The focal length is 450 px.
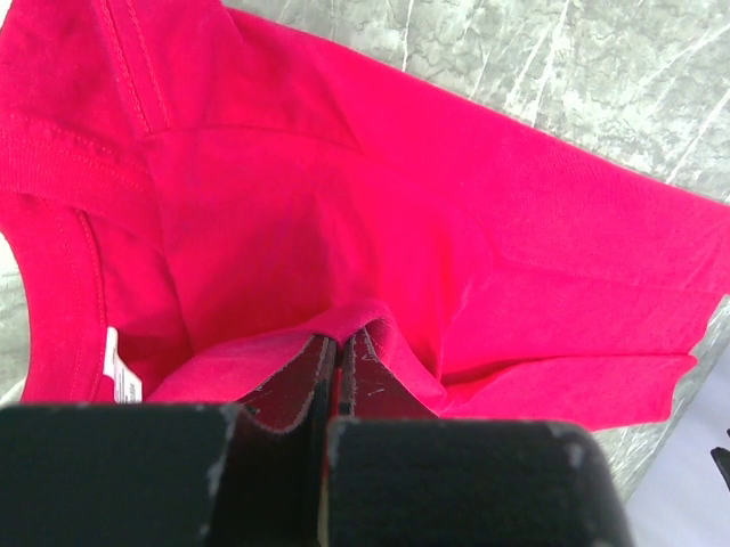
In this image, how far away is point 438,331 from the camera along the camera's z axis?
11.41 inches

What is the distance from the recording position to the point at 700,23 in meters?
0.300

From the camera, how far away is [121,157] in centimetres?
16.7

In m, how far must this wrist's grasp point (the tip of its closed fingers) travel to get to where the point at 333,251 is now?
0.085

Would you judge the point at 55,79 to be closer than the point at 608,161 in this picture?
Yes

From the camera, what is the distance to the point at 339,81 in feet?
0.631

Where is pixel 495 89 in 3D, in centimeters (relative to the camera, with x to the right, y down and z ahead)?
(7.2, -10.2, 24.3)

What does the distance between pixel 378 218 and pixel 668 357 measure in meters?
0.456

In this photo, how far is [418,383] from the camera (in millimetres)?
286

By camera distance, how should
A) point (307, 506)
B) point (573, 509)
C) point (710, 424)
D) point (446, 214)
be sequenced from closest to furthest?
1. point (573, 509)
2. point (307, 506)
3. point (446, 214)
4. point (710, 424)

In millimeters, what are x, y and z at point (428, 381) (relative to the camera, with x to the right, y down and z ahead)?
(43, 70, 298)

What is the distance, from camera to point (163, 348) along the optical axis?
210mm

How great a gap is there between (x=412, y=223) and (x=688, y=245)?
32.6 cm

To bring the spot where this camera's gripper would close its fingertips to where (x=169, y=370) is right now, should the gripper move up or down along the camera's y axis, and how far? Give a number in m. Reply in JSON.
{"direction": "down", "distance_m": 0.028}

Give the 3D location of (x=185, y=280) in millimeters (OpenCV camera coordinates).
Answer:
(-79, 2, 197)

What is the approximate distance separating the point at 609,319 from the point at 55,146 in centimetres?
42.8

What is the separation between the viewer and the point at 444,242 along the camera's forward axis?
26.1 cm

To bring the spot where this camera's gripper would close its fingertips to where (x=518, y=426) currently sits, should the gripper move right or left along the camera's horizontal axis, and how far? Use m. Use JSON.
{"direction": "right", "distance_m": 0.017}

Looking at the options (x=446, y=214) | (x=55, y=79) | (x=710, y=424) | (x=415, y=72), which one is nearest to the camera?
(x=55, y=79)

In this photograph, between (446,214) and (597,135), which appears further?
(597,135)

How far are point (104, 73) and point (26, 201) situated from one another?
2.15 inches

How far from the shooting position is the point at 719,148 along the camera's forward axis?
0.380 metres

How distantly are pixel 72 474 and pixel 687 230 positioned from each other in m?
0.490

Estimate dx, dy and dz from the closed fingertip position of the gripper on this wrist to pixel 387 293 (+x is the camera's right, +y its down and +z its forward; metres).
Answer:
(0.020, -0.008, 0.107)

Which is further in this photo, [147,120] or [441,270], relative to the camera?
[441,270]

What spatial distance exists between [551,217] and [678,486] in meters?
0.615

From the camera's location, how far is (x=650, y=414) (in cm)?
55.0
